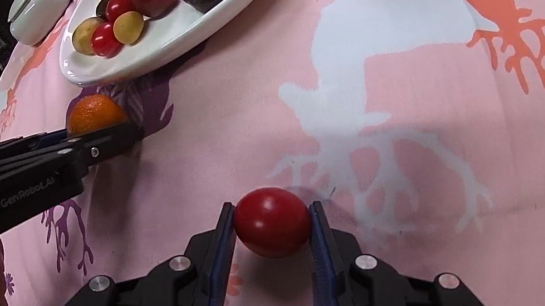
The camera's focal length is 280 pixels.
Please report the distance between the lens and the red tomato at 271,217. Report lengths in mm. 104 millimetres.
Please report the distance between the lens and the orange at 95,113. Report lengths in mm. 145 millimetres.
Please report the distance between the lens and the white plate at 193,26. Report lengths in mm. 144 millimetres.
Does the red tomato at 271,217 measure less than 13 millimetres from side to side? No.
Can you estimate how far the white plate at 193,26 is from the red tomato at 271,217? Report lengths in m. 0.111 metres.
